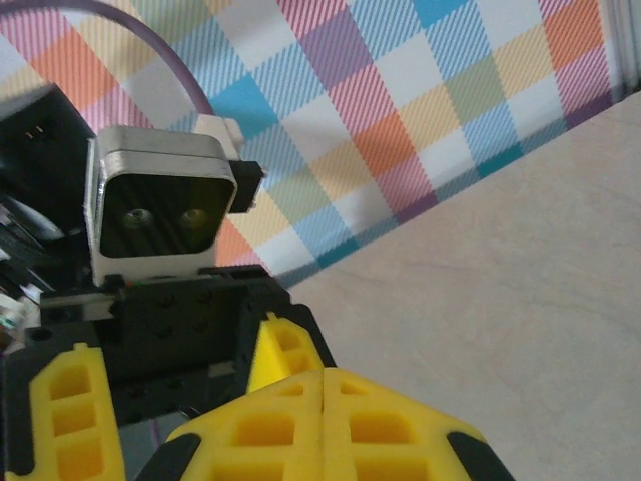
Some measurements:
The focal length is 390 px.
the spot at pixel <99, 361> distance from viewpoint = 128 mm.
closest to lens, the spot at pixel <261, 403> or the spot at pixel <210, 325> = The spot at pixel <261, 403>.
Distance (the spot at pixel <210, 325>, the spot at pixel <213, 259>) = 30 mm.
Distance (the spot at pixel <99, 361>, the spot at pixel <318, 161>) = 593 mm.
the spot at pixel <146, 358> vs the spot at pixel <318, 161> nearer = The spot at pixel <146, 358>.
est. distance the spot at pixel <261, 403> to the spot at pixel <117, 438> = 68 mm.
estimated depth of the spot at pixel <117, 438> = 113 mm.
